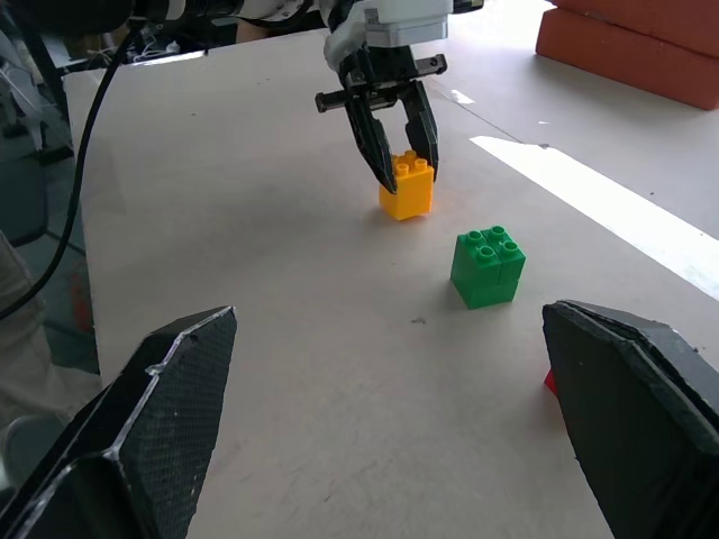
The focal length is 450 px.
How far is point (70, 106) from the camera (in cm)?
51.2
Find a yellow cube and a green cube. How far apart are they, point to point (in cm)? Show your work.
Yellow cube: at (412, 173), depth ≈ 31.4 cm
Green cube: at (488, 264), depth ≈ 25.0 cm
Gap in the image plane ≈ 7.3 cm
Depth gap = 31.4 - 25.0 = 6.4 cm
Total distance = sqrt(gap in the image plane^2 + depth gap^2) = sqrt(7.3^2 + 6.4^2) = 9.7 cm
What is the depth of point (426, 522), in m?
0.182
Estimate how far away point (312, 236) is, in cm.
32.2
